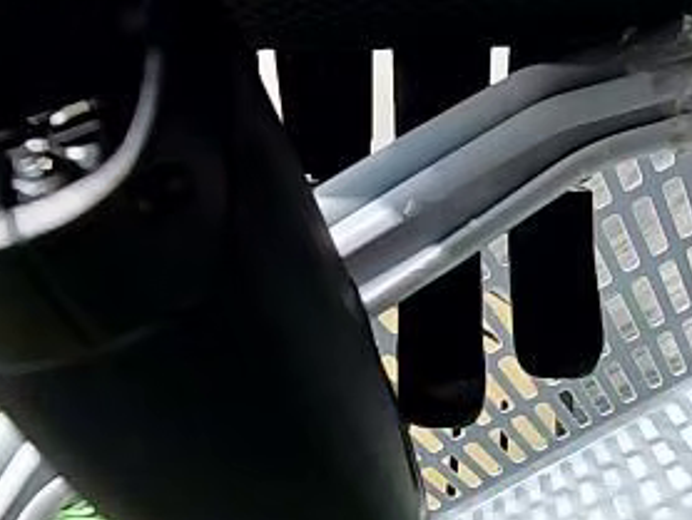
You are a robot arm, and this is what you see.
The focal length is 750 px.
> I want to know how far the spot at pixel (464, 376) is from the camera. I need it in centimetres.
about 13.9 centimetres
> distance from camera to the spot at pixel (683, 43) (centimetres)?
about 9.0 centimetres
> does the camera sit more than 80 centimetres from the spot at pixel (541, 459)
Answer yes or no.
no
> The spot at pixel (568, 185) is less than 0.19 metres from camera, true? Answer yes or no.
yes
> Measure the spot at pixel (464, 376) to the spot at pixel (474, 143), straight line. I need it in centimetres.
about 6.0 centimetres
